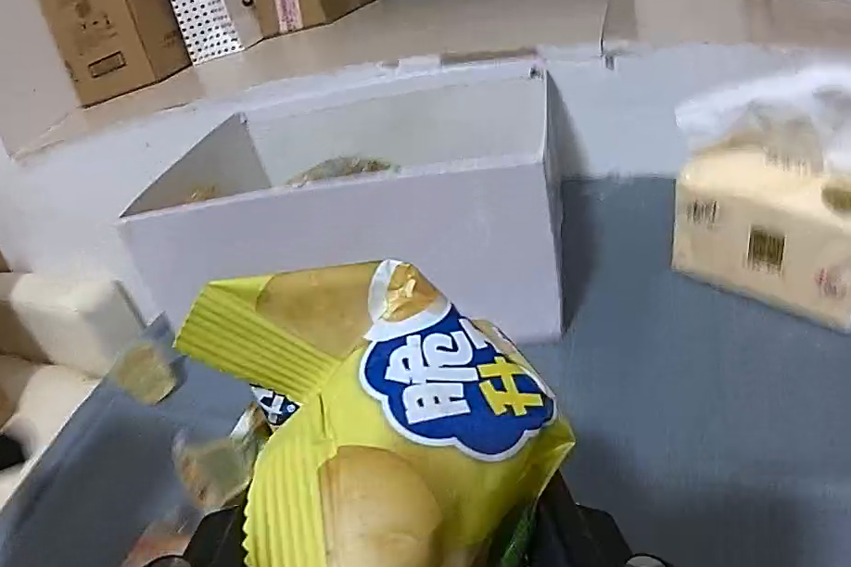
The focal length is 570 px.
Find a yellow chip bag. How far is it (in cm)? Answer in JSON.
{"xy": [394, 492], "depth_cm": 8.5}
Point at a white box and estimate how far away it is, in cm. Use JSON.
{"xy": [466, 207], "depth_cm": 29.1}
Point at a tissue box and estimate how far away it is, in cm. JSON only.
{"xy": [770, 229], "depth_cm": 28.0}
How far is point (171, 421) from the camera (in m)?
0.362
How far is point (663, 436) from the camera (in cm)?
26.4
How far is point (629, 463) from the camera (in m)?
0.257
